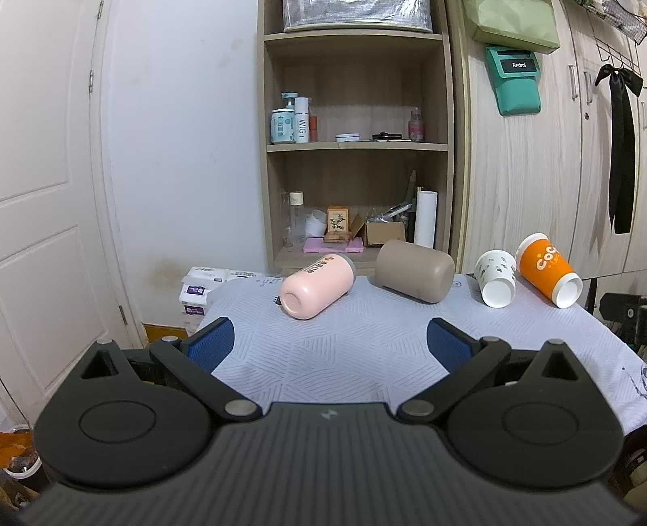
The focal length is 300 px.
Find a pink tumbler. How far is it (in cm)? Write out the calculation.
Location: (311, 289)
Edge pixels: (307, 267), (329, 305)
Apparent size = sqrt((329 - 307)^2 + (305 - 267)^2) = 44 px
Physical size ≈ 5.9 cm
Distance = focal length * physical size / apparent size = 300 * 5.9 / 44 = 40.2 cm
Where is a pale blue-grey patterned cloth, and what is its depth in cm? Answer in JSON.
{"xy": [362, 349], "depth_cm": 32.8}
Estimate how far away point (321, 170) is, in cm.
99.9
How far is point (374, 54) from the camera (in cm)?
77.3
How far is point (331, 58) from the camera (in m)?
0.814
